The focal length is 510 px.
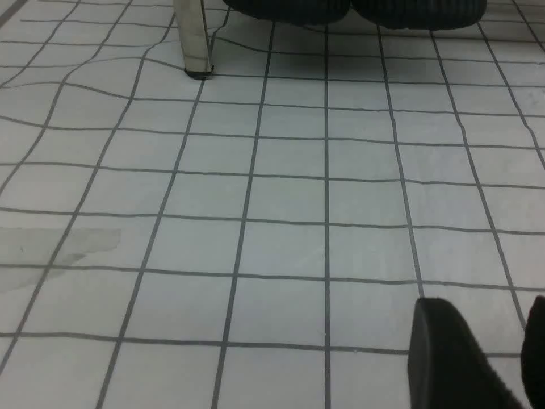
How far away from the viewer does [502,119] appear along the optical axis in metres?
0.375

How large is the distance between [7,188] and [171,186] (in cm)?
9.8

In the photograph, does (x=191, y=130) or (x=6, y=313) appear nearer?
(x=6, y=313)

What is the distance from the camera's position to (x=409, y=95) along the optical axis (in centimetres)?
39.7

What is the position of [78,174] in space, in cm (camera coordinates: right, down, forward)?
(-12.2, -1.9, 32.9)

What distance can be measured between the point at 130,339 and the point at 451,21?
288mm

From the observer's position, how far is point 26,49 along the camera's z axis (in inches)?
17.84

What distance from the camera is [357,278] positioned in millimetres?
268

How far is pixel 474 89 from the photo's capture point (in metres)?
0.403

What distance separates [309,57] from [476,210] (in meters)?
0.207

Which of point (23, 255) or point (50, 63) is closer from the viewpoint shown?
point (23, 255)

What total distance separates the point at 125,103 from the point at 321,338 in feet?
0.786

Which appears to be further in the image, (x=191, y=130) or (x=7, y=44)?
(x=7, y=44)

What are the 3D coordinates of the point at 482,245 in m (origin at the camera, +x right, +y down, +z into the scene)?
(0.118, 0.023, 0.284)

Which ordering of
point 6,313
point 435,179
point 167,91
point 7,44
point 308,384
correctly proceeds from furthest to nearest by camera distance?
1. point 7,44
2. point 167,91
3. point 435,179
4. point 6,313
5. point 308,384

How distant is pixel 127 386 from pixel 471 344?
17.5 centimetres

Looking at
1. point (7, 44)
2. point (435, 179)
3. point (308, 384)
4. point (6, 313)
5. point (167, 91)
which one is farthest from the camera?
point (7, 44)

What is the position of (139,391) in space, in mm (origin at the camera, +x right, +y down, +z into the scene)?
(-58, 81, 225)

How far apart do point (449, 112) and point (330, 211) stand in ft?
0.471

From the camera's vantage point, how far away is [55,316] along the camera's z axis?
0.253m

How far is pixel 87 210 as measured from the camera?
12.04 inches

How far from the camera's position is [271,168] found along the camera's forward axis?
1.092ft

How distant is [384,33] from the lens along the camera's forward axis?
0.469 meters
